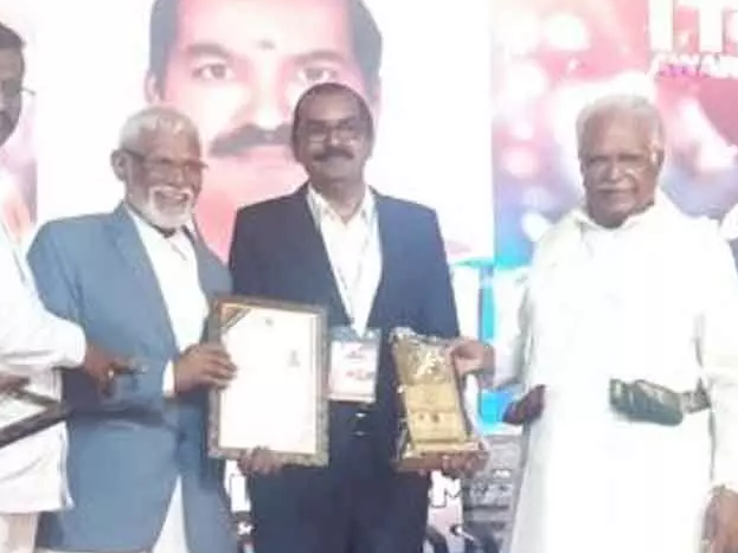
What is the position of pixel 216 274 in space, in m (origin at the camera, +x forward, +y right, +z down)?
(3.75, -0.36, -0.01)

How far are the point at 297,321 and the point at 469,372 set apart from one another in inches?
16.8

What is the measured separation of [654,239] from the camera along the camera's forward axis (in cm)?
365

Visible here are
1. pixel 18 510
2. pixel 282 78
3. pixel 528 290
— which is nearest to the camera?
pixel 18 510

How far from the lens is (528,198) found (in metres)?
4.70

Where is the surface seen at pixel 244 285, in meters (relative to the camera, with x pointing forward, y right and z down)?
(3.79, -0.29, 0.02)

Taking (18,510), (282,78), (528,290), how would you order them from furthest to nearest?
(282,78)
(528,290)
(18,510)

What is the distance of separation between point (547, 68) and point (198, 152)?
1396 millimetres

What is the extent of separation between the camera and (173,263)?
3649 millimetres

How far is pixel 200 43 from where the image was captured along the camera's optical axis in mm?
4455

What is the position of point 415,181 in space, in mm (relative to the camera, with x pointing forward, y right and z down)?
(4595, 130, -268)

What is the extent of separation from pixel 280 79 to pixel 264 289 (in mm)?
931

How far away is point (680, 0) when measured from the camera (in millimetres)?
4903

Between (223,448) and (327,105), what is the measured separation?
86 cm

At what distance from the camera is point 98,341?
3.52m

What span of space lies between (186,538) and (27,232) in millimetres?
1172

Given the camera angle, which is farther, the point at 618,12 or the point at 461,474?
the point at 618,12

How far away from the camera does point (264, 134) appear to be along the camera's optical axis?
4.47m

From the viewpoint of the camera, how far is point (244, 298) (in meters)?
3.59

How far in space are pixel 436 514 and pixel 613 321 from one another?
1099 millimetres

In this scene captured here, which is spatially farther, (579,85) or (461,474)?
(579,85)

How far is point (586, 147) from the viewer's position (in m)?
3.69

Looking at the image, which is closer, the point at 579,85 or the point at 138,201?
the point at 138,201
